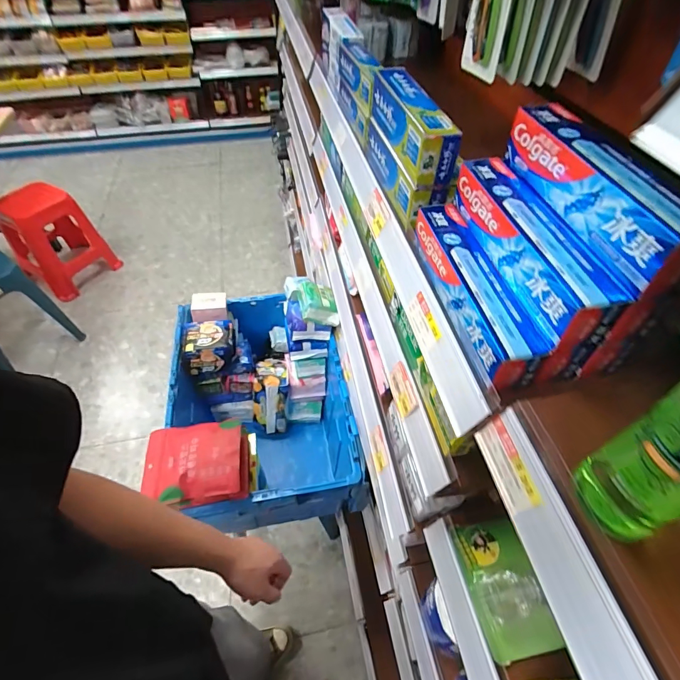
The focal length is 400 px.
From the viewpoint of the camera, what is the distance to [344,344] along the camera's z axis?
3.382ft

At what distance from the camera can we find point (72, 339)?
206.4 centimetres

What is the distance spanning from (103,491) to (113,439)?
1521mm

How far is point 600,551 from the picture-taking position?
0.849ft

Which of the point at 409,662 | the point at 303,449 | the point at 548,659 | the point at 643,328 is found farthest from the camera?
the point at 303,449

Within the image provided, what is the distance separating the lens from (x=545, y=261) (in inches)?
11.75

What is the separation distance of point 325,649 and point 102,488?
45.52 inches

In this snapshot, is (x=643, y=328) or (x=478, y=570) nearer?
(x=643, y=328)

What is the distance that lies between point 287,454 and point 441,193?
898mm

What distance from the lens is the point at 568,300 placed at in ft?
0.90

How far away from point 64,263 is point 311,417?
81.80 inches

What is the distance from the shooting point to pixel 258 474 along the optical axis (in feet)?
2.94

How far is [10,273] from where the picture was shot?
5.902ft

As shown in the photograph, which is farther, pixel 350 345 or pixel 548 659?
pixel 350 345

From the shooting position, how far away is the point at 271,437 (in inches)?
46.64

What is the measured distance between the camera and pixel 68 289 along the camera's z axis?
2329 mm

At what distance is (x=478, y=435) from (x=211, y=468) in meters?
0.64

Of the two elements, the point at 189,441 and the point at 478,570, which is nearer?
the point at 478,570

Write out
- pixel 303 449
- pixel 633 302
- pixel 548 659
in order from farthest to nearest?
1. pixel 303 449
2. pixel 548 659
3. pixel 633 302

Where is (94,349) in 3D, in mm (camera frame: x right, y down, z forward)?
(-1298, 51, 2140)

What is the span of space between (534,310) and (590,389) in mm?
100

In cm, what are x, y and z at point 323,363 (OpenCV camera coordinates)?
(-4.6, 6.6, 113.0)

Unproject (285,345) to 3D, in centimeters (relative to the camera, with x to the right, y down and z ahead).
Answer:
(-16.5, 1.6, 121.8)
